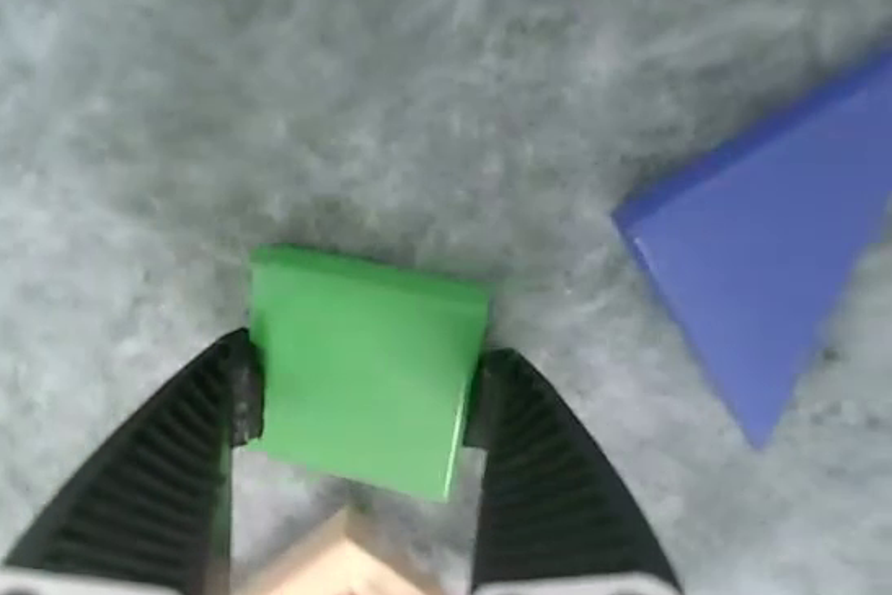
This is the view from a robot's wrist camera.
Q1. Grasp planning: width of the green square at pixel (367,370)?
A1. It measures about 3.3 cm.

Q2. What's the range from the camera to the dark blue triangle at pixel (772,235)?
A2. Approximately 10.5 cm.

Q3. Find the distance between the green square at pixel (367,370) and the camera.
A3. Its depth is about 11.3 cm.

